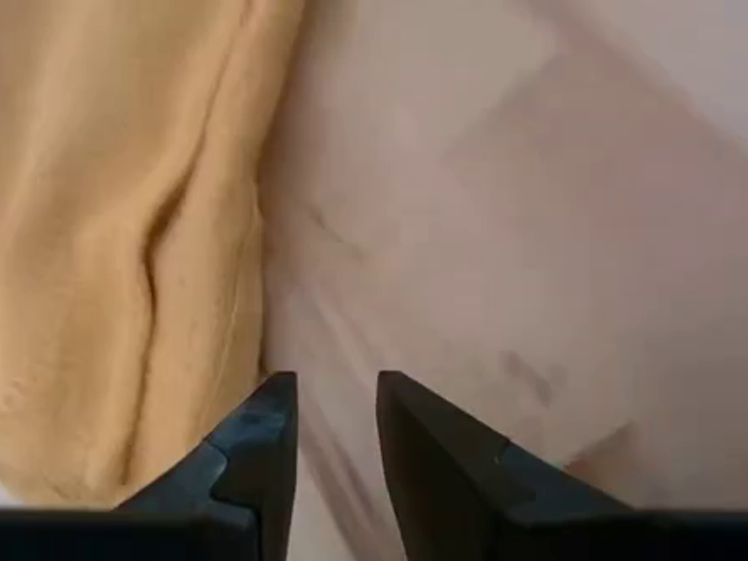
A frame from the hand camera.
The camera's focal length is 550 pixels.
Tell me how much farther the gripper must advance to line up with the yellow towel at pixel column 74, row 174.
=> 9.5 cm
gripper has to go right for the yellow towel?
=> nope
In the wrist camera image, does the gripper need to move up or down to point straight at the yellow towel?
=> up
